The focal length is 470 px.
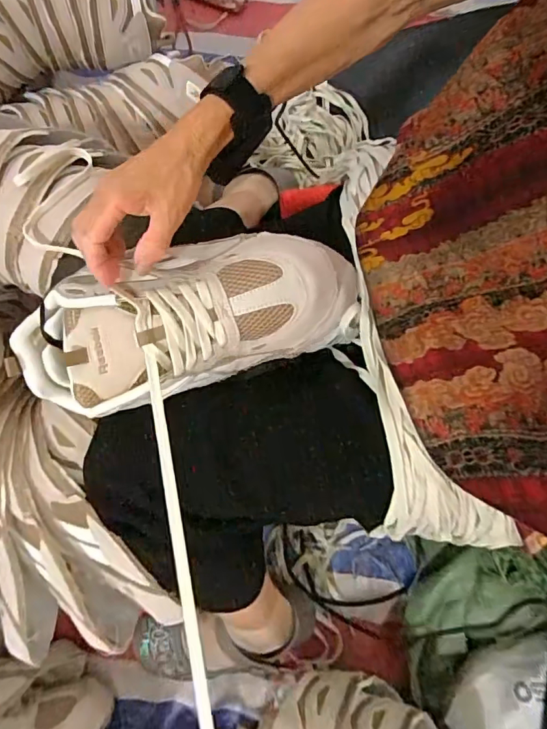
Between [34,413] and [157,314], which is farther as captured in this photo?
[34,413]

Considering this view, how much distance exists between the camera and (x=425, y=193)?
0.325 m

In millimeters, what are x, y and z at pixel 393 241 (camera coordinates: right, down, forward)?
(86, -98, 360)

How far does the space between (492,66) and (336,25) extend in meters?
0.113

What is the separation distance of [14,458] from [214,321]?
0.754 ft

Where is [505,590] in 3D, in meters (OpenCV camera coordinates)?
(0.250, 0.232, 0.693)

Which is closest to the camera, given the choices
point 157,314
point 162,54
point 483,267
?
point 483,267

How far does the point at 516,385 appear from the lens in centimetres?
31.0

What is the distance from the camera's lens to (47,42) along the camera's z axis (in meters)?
0.449

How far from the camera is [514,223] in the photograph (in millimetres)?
265

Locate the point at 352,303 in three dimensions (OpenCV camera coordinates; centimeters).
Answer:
(6.1, -5.9, 40.8)

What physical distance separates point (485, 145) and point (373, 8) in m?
0.129

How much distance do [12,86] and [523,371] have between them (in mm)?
614

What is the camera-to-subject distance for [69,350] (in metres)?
0.340

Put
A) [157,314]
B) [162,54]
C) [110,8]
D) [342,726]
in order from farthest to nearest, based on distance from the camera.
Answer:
[342,726] → [162,54] → [110,8] → [157,314]

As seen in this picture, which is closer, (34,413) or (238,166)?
(238,166)

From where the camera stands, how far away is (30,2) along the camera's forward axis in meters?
0.403

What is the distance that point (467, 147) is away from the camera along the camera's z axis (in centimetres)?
28.7

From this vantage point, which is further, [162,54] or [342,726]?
[342,726]

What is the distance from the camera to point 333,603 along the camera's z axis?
726mm

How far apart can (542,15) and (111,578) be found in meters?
0.532

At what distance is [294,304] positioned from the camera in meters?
0.365

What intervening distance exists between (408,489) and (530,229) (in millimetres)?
224
